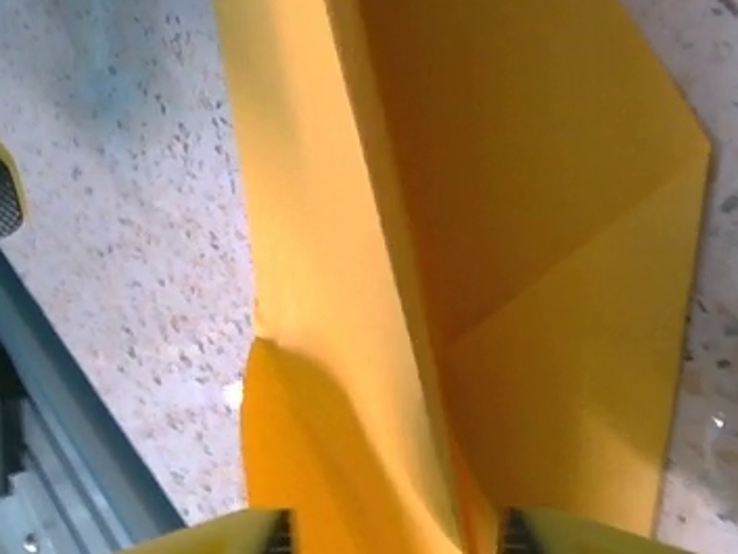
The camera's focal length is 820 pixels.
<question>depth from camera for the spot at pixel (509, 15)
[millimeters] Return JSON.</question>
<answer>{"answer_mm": 108}</answer>
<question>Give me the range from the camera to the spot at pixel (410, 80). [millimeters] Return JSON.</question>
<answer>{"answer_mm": 121}</answer>
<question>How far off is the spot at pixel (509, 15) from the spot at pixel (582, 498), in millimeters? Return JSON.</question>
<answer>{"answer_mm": 66}</answer>
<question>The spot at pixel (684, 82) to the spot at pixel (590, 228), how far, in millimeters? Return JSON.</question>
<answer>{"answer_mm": 22}</answer>
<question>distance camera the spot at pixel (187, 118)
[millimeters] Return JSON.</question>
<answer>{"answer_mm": 187}</answer>
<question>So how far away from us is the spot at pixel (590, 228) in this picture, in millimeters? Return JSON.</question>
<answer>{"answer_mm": 104}</answer>
